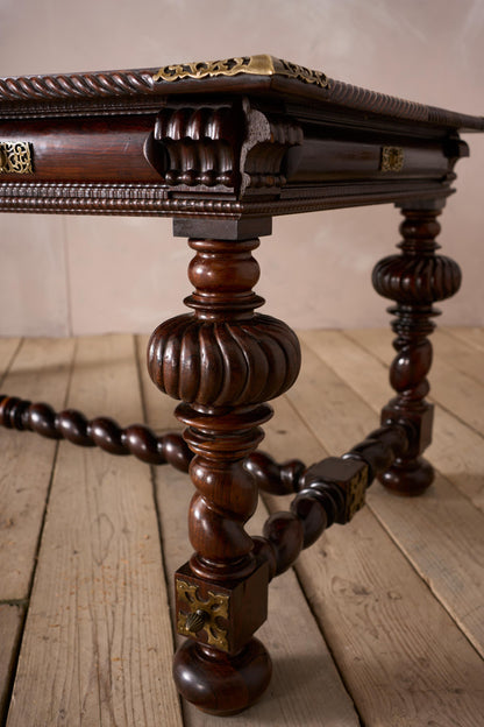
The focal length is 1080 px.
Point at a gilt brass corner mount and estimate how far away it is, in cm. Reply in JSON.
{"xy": [241, 66], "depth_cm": 113.9}
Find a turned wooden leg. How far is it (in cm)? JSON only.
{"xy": [225, 487], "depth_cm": 134.2}
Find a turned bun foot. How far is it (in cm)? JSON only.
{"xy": [221, 677], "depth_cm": 139.0}
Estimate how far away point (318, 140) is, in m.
1.342
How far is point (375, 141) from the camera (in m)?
1.523
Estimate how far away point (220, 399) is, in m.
1.275
